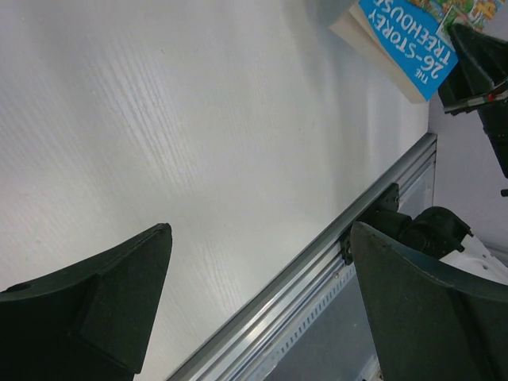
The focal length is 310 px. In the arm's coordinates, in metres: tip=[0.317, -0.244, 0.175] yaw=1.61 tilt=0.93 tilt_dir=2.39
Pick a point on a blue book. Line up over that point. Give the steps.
Blue book: at (401, 35)
Spot straight below the gripper: (133, 177)
Offset right in the image ≈ 0.247 m
Offset up in the image ≈ 0.126 m
Image right, in the arm's axes = (cos(yaw), sin(yaw)) = (cos(1.61), sin(1.61)) = (-0.039, 0.999)
Image up, in the arm's axes = (-sin(yaw), cos(yaw)) = (-0.999, -0.039)
Move = offset right × image right + offset up × image up = 0.247 × (-0.039, 0.999) + 0.126 × (-0.999, -0.039) = (-0.136, 0.242) m
Target = tip + move = (0.317, -0.244) + (-0.136, 0.242) = (0.181, -0.002) m
Length of the move = √((-0.136)² + 0.242²) = 0.278 m
Lined up before the move (within 0.02 m)? 0.278 ≥ 0.02, so no
